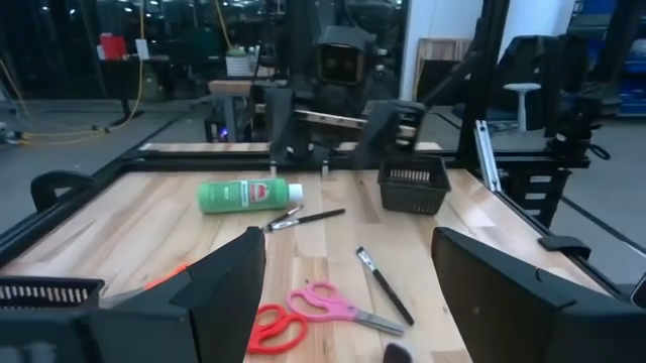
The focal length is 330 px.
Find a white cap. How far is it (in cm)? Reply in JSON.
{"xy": [295, 188], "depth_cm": 53.8}
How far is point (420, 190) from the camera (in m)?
0.501
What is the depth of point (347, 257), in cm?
42.5
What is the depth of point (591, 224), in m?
1.963
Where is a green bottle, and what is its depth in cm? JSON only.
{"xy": [236, 196], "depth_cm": 50.7}
